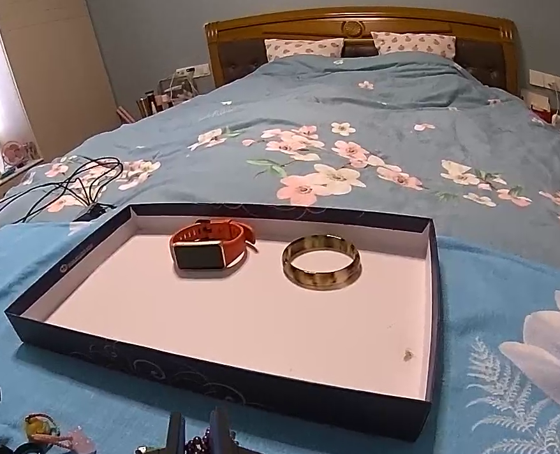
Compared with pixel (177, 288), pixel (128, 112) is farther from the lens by 252.4 cm.
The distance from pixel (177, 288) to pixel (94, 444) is 14.6 cm.
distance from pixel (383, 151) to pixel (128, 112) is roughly 251.6 cm
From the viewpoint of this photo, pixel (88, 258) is 33.4 cm away.
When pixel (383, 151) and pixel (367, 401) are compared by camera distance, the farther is pixel (383, 151).
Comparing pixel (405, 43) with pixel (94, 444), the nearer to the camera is pixel (94, 444).
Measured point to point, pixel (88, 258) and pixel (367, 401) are 28.3 cm apart.
